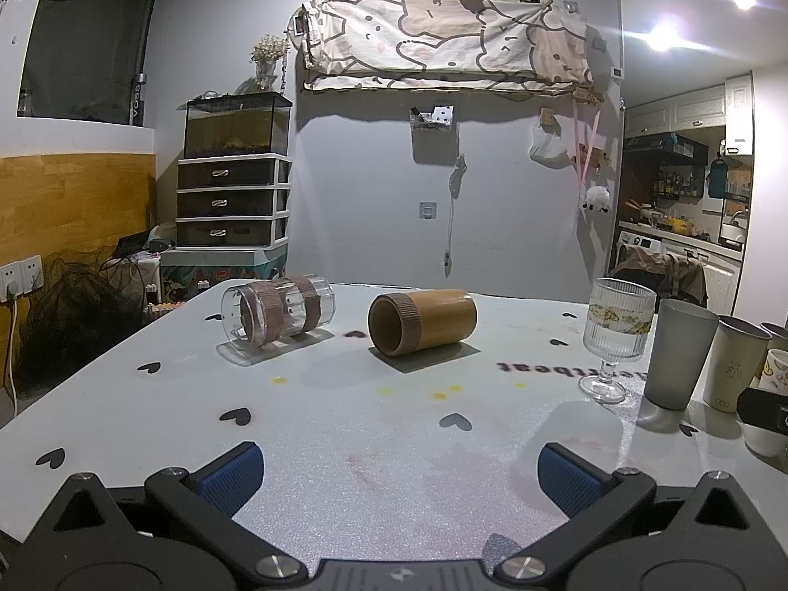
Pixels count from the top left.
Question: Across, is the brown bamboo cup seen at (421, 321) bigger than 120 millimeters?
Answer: No.

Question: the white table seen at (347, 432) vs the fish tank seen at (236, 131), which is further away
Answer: Farther: the fish tank

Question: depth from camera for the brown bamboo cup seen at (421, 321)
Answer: About 46.4 centimeters.

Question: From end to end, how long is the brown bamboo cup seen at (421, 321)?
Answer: Roughly 13.5 centimeters.

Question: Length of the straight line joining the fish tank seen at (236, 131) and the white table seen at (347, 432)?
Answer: approx 112.9 centimeters

